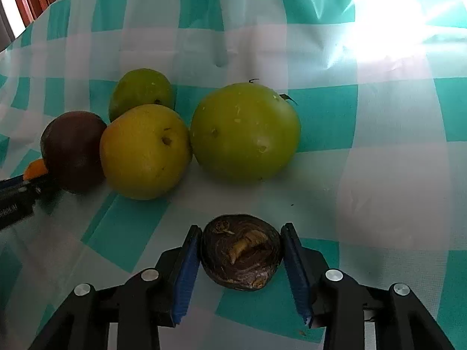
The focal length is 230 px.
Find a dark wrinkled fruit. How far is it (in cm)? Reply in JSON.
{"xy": [242, 254], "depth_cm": 9.9}
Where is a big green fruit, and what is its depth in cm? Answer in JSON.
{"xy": [244, 132], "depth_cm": 11.7}
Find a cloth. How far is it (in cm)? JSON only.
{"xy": [408, 70], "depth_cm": 10.9}
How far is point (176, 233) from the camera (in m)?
0.134
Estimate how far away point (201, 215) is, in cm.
14.0
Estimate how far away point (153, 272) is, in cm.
7.8
